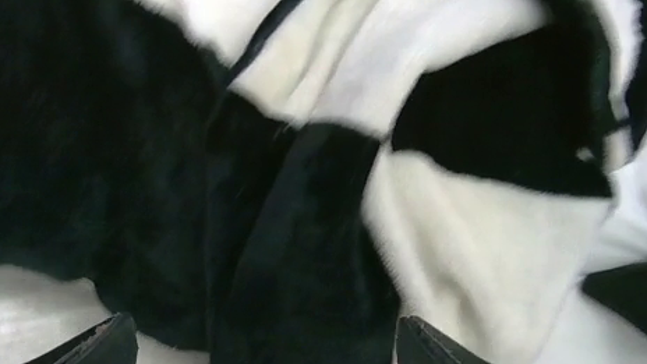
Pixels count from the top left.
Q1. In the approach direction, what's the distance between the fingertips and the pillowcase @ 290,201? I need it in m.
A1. The gripper's remaining advance to be level with the pillowcase @ 290,201 is 0.068 metres.

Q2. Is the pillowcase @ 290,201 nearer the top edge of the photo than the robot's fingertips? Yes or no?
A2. Yes.

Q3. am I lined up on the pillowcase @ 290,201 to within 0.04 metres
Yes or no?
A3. yes

